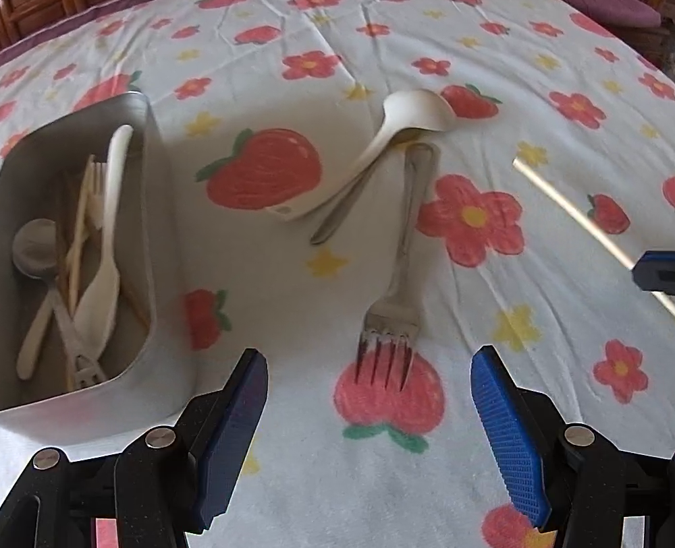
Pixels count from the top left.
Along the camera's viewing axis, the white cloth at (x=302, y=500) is 159 millimetres out.
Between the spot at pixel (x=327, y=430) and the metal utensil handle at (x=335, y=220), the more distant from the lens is the metal utensil handle at (x=335, y=220).
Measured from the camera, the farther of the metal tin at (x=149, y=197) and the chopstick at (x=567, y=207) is the chopstick.
